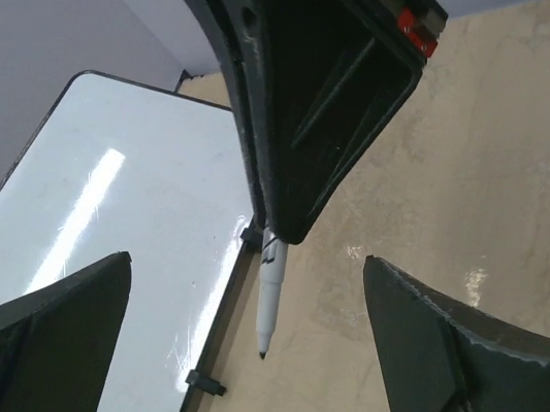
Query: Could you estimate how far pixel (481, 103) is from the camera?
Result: Around 0.407 metres.
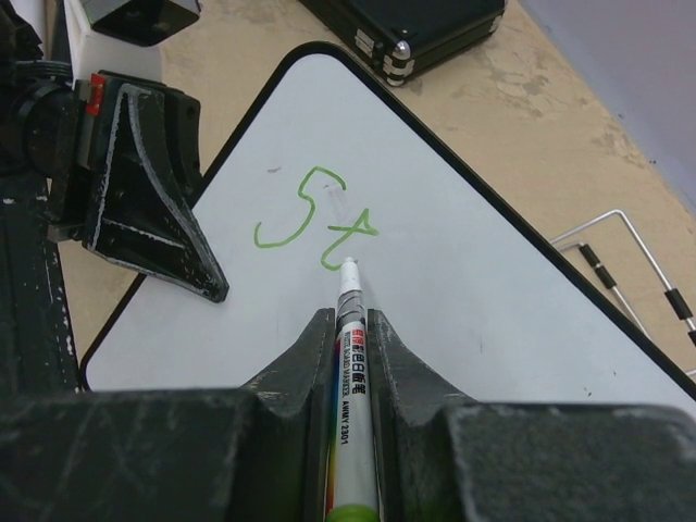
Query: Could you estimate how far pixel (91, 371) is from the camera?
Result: Around 0.301 metres.
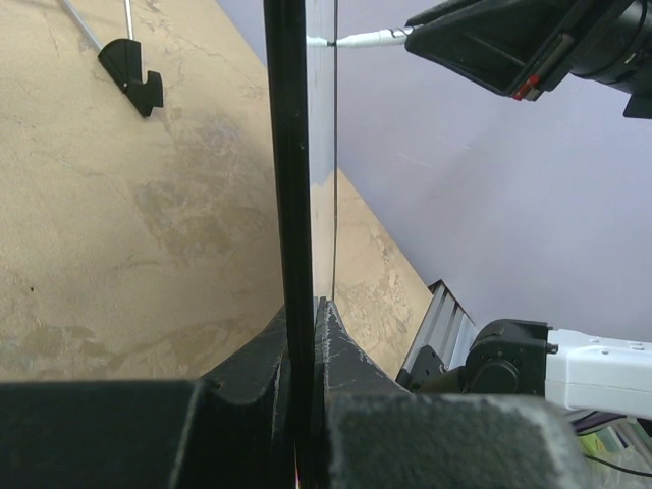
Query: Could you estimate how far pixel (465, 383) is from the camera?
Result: Around 0.373 metres.
